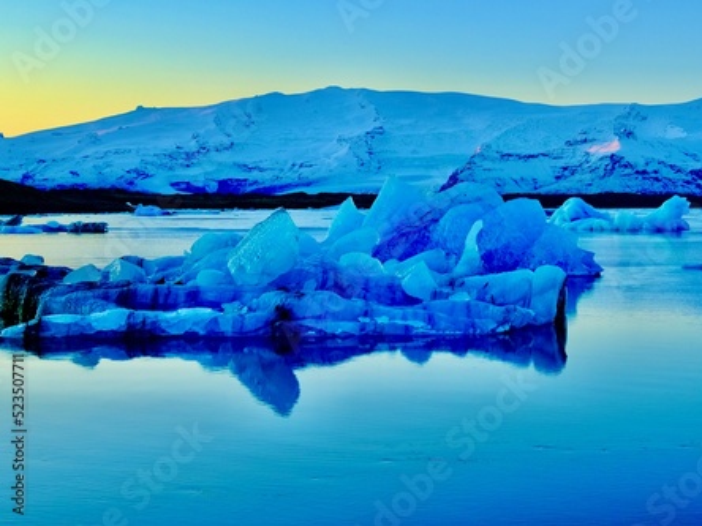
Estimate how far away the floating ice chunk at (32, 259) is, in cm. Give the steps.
Opposite edges: (20, 260), (44, 260)
Real size ≈ 25.4 cm
Size in pixels = 44 - 20 = 24 px
Focal length ≈ 1120 px
Distance = focal length · real size / size in pixels = 1120 · 25.4 / 24 = 1185.3 cm
